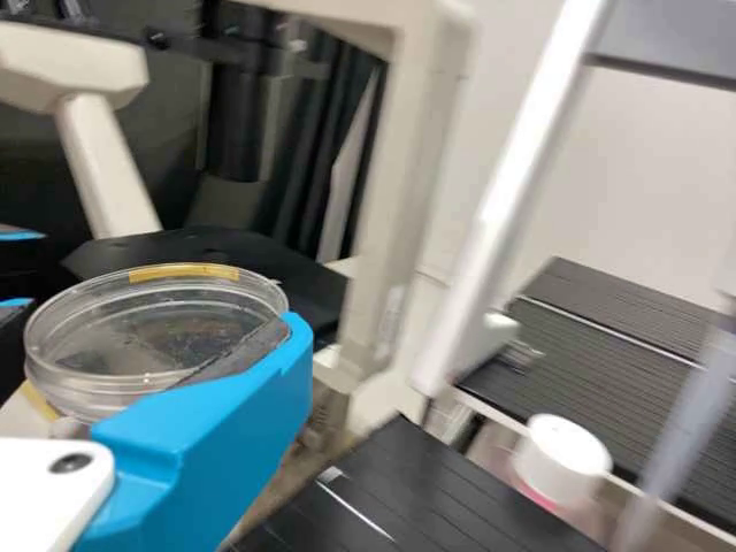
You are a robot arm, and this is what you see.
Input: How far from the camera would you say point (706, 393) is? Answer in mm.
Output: Looks like 261 millimetres.
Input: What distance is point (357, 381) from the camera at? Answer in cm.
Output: 32.4 centimetres, roughly.
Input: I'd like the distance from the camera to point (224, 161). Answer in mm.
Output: Roughly 360 millimetres from the viewpoint.
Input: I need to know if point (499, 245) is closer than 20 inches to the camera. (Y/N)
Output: Y
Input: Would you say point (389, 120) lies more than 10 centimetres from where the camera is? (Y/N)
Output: Y
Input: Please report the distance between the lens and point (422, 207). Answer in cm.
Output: It's roughly 30.7 centimetres from the lens.
